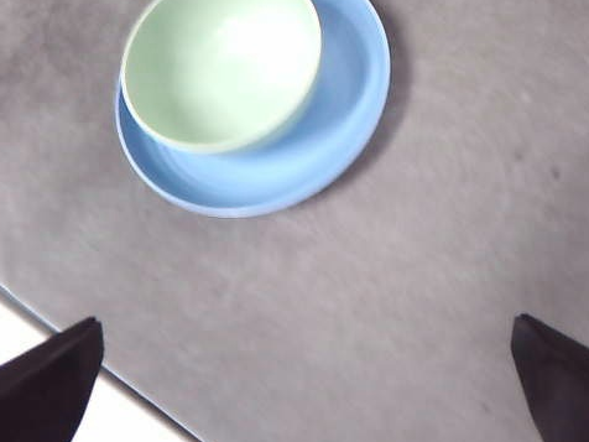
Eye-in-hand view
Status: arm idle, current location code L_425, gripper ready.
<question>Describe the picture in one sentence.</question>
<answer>A pale green bowl rests in a wider blue dish on a mottled grey surface, with two dark gripper fingers at the lower corners.</answer>
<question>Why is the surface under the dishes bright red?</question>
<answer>The surface isn't red; it's a mottled grey.</answer>
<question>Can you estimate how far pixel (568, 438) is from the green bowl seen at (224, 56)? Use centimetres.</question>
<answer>36.2</answer>
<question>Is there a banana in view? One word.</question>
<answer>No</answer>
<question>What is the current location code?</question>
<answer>The current location code is L_425.</answer>
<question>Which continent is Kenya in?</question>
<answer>Kenya is in Africa.</answer>
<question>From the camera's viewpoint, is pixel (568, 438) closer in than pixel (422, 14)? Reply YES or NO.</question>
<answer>YES</answer>
